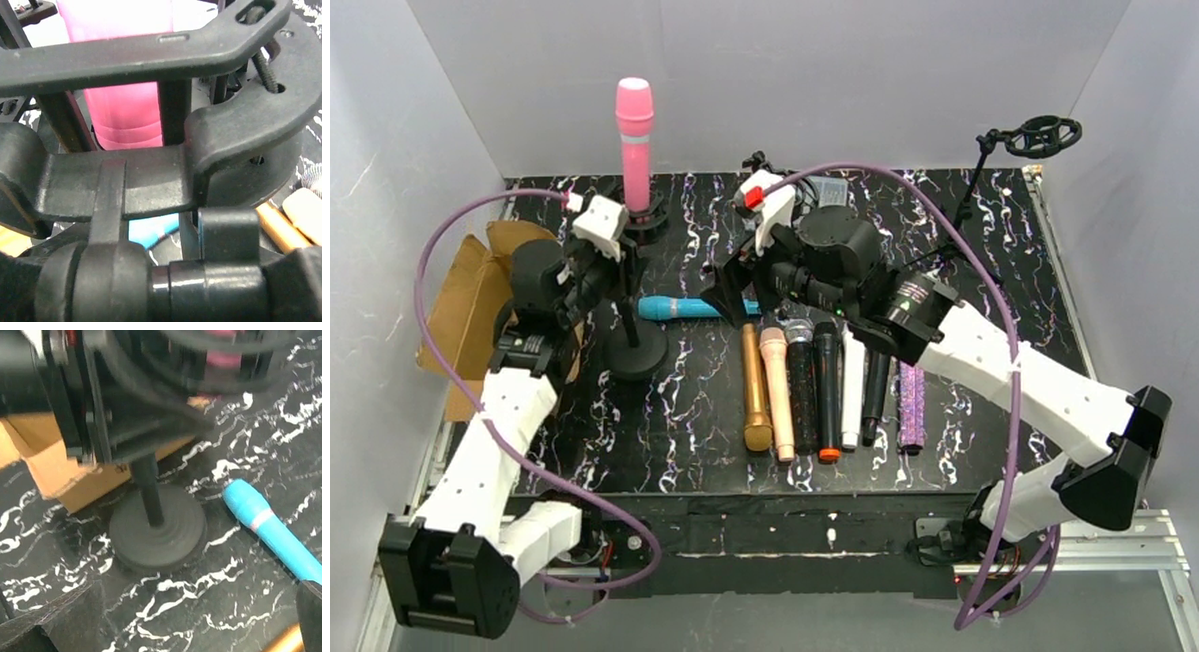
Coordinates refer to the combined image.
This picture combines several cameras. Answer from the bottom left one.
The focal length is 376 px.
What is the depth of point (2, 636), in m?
0.089
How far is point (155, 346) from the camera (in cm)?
18.7
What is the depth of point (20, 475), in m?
0.591
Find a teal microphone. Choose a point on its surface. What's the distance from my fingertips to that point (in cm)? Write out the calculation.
Where the fingertips would meet: pixel (184, 583), depth ≈ 14.9 cm
Teal microphone: pixel (278, 535), depth ≈ 47.1 cm
Forward = object depth − fingertip depth = 47.1 − 14.9 = 32.2 cm
Right of the fingertips ≈ 10.1 cm
Down from the fingertips ≈ -2.2 cm
Total distance = √(forward² + right² + down²) = √(32.2² + 10.1² + (-2.2)²) = 33.8 cm
